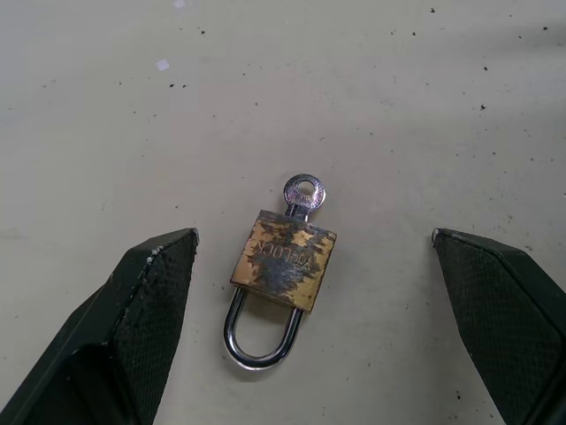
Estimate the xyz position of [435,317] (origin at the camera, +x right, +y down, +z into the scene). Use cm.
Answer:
(4.3, 2.9, 9.9)

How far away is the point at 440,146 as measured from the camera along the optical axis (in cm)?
11.9

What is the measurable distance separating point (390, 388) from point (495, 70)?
0.117 m

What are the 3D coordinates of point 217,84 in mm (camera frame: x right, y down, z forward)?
(-26, -52, 138)

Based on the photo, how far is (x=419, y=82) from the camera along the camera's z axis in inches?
5.08

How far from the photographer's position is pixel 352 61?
13.5cm

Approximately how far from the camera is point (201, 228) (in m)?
0.115

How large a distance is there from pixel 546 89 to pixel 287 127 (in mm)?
93

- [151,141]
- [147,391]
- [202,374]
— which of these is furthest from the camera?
[151,141]

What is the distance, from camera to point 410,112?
0.410 feet

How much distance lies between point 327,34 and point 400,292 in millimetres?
107

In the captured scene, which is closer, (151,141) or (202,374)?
(202,374)

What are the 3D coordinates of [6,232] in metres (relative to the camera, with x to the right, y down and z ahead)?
(-0.098, 0.006, 0.122)

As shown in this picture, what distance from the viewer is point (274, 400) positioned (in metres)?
0.093

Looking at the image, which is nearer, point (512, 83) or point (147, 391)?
point (147, 391)

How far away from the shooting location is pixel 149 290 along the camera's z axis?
71mm

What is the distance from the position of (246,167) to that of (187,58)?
59mm

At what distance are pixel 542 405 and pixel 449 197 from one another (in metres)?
0.064

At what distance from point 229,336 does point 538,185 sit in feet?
0.351

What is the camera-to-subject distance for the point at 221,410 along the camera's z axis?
9.3 cm

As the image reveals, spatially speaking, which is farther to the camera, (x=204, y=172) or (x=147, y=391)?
(x=204, y=172)

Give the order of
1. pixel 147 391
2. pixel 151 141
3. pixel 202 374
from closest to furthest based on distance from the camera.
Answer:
pixel 147 391 < pixel 202 374 < pixel 151 141

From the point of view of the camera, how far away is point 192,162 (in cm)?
12.7
